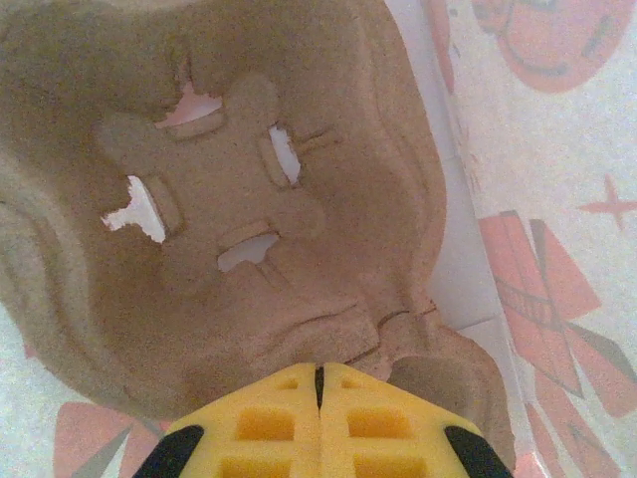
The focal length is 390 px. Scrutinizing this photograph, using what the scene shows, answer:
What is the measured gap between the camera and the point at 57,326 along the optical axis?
81 mm

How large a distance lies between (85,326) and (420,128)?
95mm

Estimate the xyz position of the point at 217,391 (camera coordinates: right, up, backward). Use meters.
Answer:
(-0.026, -0.038, -0.094)

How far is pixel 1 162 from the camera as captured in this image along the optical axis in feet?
0.254

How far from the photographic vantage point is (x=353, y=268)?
0.116 meters

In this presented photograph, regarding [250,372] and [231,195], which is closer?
[250,372]

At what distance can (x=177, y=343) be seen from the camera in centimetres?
9.8

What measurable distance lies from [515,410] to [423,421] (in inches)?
5.10

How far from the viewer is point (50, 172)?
8.6 cm

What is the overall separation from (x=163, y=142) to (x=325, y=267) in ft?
0.203

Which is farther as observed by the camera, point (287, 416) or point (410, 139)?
point (410, 139)

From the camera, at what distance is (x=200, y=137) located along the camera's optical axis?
11.9cm

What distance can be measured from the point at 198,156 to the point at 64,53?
0.136ft

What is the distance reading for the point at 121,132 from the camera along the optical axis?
11.2cm

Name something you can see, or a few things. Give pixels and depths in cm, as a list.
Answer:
- brown moulded-pulp cup carrier (229, 199): 12.5 cm

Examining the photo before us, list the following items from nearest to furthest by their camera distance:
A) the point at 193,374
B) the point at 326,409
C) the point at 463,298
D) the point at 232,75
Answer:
the point at 326,409 < the point at 193,374 < the point at 232,75 < the point at 463,298

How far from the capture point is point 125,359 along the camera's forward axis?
0.288 feet

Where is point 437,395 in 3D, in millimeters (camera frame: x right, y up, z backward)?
(36, -51, -123)
